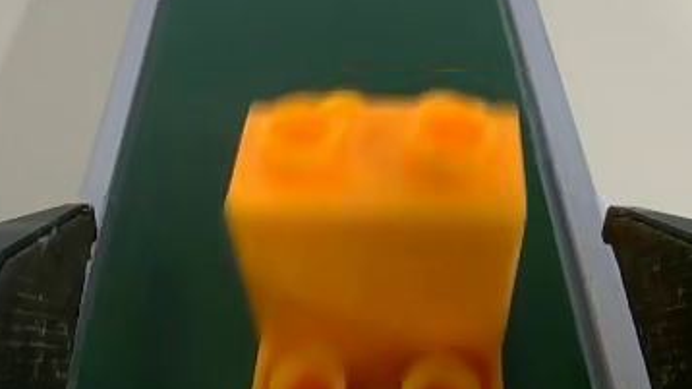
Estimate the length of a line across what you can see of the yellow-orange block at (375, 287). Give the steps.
True span ≈ 3.2 cm
Endpoints: (244, 278), (510, 298)
Span in pixels = √((510 - 244)² + (298 - 278)²) = 267 px
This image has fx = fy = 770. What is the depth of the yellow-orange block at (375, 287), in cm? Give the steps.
Depth = focal length × true span / span in pixels = 770 × 3.2 / 267 = 9.2 cm
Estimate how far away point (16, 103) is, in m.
0.304
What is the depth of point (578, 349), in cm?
10.9
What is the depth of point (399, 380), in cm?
9.7
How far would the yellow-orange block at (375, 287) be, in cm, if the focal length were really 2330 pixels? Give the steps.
Depth = focal length × true span / span in pixels = 2330 × 3.2 / 267 = 27.9 cm
